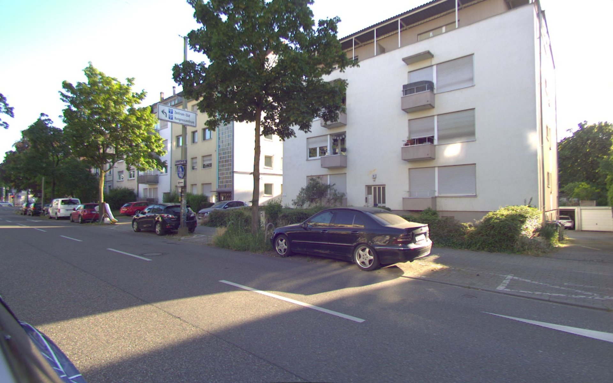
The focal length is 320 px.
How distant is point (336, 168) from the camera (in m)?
22.1

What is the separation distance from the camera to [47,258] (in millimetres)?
7805

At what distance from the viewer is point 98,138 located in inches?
821

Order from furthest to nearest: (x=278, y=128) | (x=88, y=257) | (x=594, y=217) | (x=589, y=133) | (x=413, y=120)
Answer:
(x=589, y=133), (x=594, y=217), (x=413, y=120), (x=278, y=128), (x=88, y=257)

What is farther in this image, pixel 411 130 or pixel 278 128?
pixel 411 130

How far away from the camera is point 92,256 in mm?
8104

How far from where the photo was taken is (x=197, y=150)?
32.9 m

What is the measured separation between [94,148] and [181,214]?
12.4 m

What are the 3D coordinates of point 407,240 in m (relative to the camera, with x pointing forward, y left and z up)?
(6.79, -2.26, -1.04)

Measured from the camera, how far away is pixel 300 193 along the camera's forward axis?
79.1 ft

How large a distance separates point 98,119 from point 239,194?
40.5 feet

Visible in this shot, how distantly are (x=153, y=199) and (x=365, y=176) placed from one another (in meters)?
28.6

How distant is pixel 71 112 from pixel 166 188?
55.5ft

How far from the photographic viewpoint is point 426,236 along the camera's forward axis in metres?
7.33

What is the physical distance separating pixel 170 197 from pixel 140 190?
430 inches

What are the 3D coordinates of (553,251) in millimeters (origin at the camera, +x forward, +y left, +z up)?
(9253, -7301, -1727)

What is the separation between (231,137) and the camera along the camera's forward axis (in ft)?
96.0

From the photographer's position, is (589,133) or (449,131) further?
(589,133)

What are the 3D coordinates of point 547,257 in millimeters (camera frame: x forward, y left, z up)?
(8316, -6406, -1701)

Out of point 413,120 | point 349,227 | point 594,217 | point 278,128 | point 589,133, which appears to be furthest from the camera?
point 589,133

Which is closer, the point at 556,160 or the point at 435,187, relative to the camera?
the point at 435,187

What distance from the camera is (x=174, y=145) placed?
119 ft

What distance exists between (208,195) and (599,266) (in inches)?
1156
